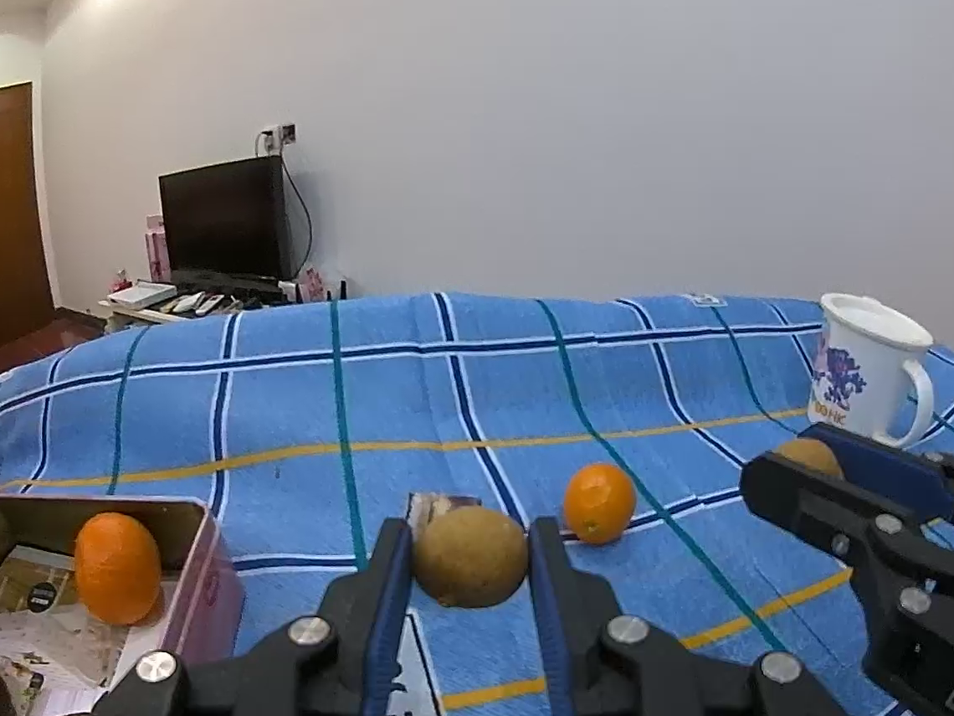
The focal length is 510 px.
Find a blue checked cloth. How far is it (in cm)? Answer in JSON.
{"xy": [305, 423], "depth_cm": 29.4}
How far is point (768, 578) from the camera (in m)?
0.20
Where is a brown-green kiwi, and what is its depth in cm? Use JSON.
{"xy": [472, 558], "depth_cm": 10.8}
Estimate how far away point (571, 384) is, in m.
0.35
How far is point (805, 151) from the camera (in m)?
0.91
